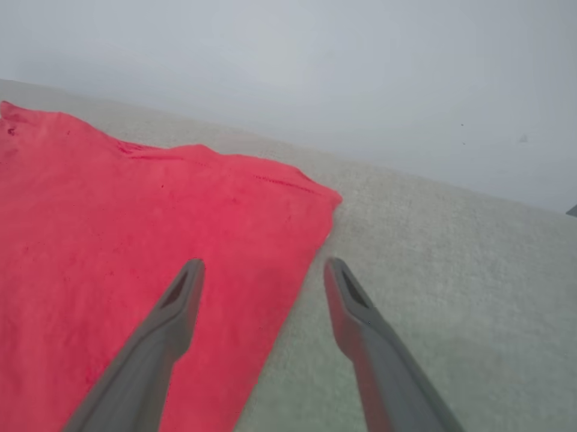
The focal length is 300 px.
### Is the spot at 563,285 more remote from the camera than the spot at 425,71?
No

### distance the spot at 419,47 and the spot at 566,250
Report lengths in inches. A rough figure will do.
8 inches

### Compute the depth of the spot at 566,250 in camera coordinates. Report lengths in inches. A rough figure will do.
9 inches

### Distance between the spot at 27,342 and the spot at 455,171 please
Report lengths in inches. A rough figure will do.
18 inches

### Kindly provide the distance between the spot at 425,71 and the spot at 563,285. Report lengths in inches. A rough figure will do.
9 inches

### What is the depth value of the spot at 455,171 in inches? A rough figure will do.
16 inches

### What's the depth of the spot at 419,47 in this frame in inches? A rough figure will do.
11 inches

